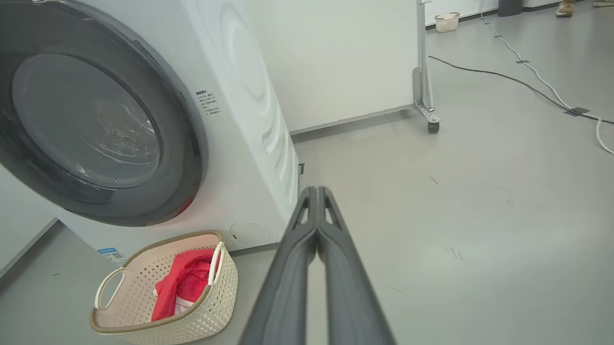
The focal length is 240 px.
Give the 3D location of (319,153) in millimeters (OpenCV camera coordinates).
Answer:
(52, -162, 1012)

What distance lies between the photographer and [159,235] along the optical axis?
0.60 m

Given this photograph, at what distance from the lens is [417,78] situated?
88.0 cm

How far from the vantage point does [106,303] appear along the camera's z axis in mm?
501

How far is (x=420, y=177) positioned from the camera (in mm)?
720

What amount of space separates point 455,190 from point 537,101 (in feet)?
1.92

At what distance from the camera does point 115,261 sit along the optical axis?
26.73 inches

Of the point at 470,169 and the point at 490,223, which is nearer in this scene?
the point at 490,223

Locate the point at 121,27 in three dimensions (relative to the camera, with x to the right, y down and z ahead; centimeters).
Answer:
(-27.1, -23.9, 32.9)

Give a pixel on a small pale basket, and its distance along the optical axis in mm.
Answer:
(447, 22), 2162 mm

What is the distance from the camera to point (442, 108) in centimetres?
101.4

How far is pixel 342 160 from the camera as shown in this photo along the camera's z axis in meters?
0.93

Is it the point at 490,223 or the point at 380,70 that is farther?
the point at 380,70

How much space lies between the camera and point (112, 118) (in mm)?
463

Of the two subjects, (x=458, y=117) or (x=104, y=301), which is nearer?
(x=104, y=301)

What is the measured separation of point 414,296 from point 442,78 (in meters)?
1.29

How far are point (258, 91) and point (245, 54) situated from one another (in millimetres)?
89

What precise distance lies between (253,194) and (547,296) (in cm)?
59.0
